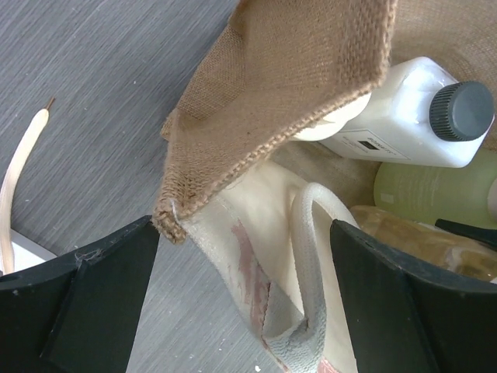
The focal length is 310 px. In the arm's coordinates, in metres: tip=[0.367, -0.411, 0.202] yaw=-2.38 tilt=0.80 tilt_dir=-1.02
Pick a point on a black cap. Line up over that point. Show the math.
Black cap: at (461, 110)
Going straight down, the gripper lands at: (209, 185)
Offset right in the image ≈ 0.129 m
Offset up in the image ≈ 0.060 m
Image right, in the arm's axes = (cos(yaw), sin(yaw)) = (cos(-2.38), sin(-2.38)) = (-0.724, -0.690)
Image up, in the arm's axes = (-sin(yaw), cos(yaw)) = (0.690, -0.724)
Move = offset right × image right + offset up × image up = 0.129 × (-0.724, -0.690) + 0.060 × (0.690, -0.724) = (-0.052, -0.132) m
Goal = tip + move = (0.367, -0.411) + (-0.052, -0.132) = (0.315, -0.543) m
Length of the move = √((-0.052)² + (-0.132)²) = 0.142 m
Lined up before the move (within 0.02 m)? 0.142 ≥ 0.02, so no
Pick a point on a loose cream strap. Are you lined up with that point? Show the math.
Loose cream strap: at (17, 170)
Going straight down, the gripper lands at: (209, 185)
Offset right in the image ≈ -0.182 m
Offset up in the image ≈ 0.016 m
Image right, in the arm's axes = (cos(yaw), sin(yaw)) = (cos(-2.38), sin(-2.38)) = (-0.724, -0.690)
Image up, in the arm's axes = (-sin(yaw), cos(yaw)) = (0.690, -0.724)
Move = offset right × image right + offset up × image up = -0.182 × (-0.724, -0.690) + 0.016 × (0.690, -0.724) = (0.143, 0.114) m
Goal = tip + move = (0.367, -0.411) + (0.143, 0.114) = (0.510, -0.297) m
Length of the move = √(0.143² + 0.114²) = 0.183 m
Lined up (within 0.02 m)? 0.183 ≥ 0.02, so no
